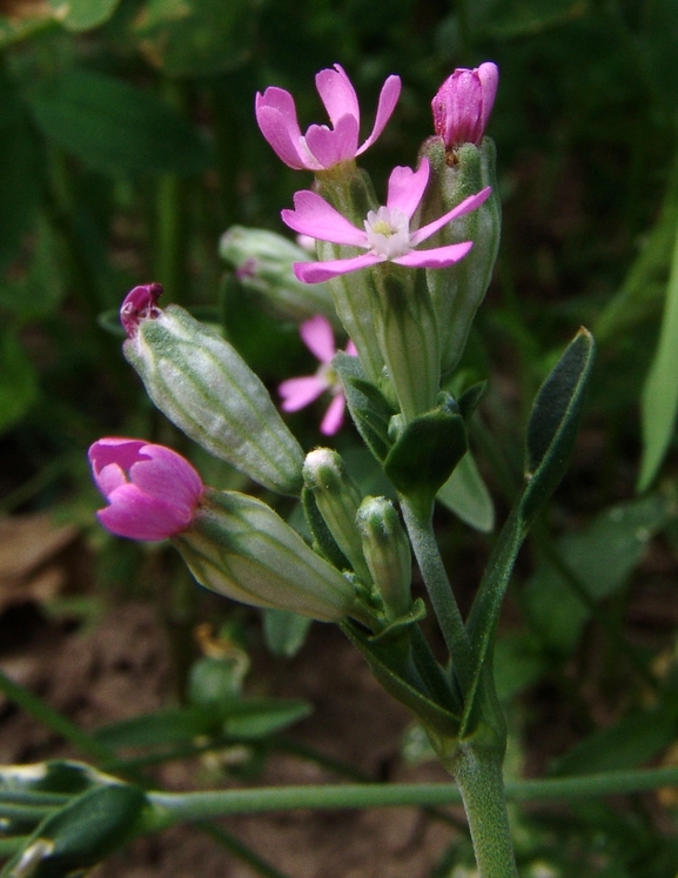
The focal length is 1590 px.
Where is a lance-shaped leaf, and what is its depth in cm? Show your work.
Location: (538, 488)
Opposite edges: (461, 731), (584, 329)
Span in pixels = sqrt((584 - 461)**2 + (731 - 329)**2) = 420 px
Actual span ~ 2.6 cm
Depth = focal length * actual span / span in pixels = 1590 * 2.6 / 420 = 9.8 cm
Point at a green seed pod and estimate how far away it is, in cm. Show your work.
Location: (213, 396)
Opposite edges: (126, 300), (300, 490)
Span in pixels = sqrt((300 - 126)**2 + (490 - 300)**2) = 258 px
Actual span ~ 1.6 cm
Depth = focal length * actual span / span in pixels = 1590 * 1.6 / 258 = 9.9 cm
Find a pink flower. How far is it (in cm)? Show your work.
Location: (378, 229)
Opposite edges: (294, 229), (487, 196)
Span in pixels = sqrt((487 - 294)**2 + (229 - 196)**2) = 196 px
Actual span ~ 1.1 cm
Depth = focal length * actual span / span in pixels = 1590 * 1.1 / 196 = 8.9 cm
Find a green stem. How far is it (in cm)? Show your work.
Location: (438, 584)
Opposite edges: (408, 500), (464, 685)
Span in pixels = sqrt((464 - 408)**2 + (685 - 500)**2) = 193 px
Actual span ~ 1.2 cm
Depth = focal length * actual span / span in pixels = 1590 * 1.2 / 193 = 9.9 cm
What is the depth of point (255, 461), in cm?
10.0
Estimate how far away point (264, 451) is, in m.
0.100
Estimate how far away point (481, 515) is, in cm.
12.2
